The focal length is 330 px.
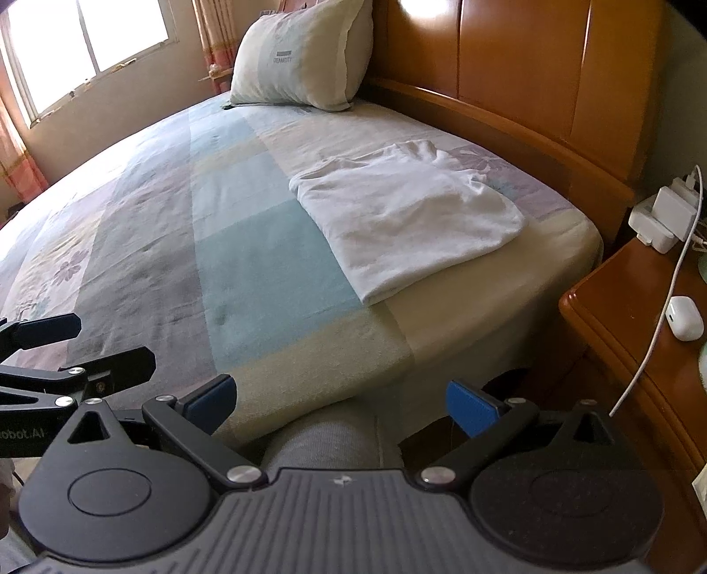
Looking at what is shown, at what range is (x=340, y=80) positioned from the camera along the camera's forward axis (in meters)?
0.677

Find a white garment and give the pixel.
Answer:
(407, 217)

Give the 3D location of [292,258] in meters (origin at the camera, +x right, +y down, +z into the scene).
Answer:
(-0.062, -0.054, 0.389)

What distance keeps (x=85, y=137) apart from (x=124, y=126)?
365 mm

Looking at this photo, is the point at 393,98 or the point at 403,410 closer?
the point at 403,410

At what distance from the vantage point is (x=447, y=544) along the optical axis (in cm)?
4.2

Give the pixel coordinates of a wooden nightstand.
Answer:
[640,353]

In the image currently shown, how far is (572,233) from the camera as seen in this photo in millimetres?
353

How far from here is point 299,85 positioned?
0.728 metres

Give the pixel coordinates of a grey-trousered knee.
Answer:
(327,441)

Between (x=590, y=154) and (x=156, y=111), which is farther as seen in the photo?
(x=156, y=111)

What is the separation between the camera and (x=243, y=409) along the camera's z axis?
275 mm

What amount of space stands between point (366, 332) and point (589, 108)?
430 millimetres

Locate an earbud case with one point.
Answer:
[684, 318]

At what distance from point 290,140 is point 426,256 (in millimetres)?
497

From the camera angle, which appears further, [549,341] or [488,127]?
[488,127]

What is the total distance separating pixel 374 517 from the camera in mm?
49

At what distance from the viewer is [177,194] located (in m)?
0.581

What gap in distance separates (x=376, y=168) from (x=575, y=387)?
390mm

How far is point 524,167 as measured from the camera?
46.1 cm

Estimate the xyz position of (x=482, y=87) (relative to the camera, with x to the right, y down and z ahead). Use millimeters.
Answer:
(249, -391, 463)
